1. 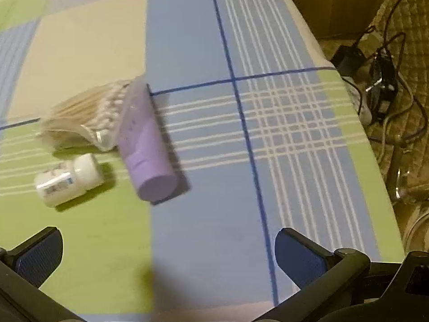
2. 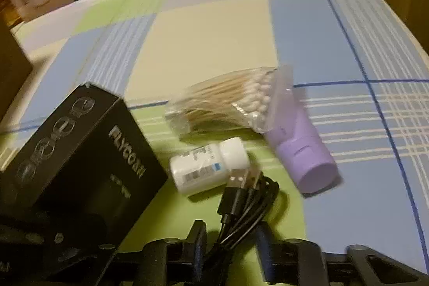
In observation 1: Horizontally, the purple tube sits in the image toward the left.
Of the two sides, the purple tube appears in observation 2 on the right.
